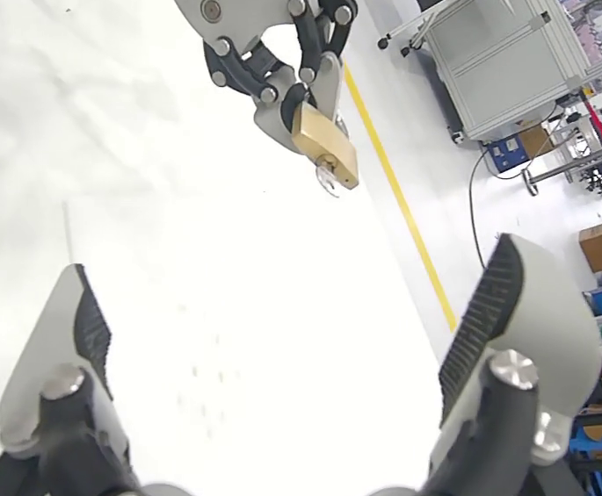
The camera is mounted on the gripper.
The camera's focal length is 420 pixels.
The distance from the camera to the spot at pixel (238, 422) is 0.323 metres.
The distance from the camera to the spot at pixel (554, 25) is 2.686 metres.
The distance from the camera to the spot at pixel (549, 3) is 2.670 metres.
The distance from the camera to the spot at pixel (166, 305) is 0.311 metres.
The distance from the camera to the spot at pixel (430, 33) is 3.132 metres.
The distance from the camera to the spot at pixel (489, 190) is 3.358 metres.
